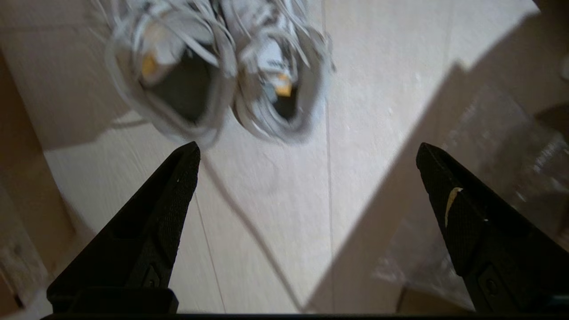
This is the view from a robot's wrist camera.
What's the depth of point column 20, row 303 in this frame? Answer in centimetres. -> 26.5 centimetres
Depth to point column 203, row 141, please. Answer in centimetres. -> 35.1 centimetres
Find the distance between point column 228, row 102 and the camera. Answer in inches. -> 13.5 inches
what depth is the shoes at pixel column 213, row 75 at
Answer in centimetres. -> 32.4 centimetres
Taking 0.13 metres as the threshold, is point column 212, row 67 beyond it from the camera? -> Yes
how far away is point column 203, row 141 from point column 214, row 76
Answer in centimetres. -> 7.9 centimetres
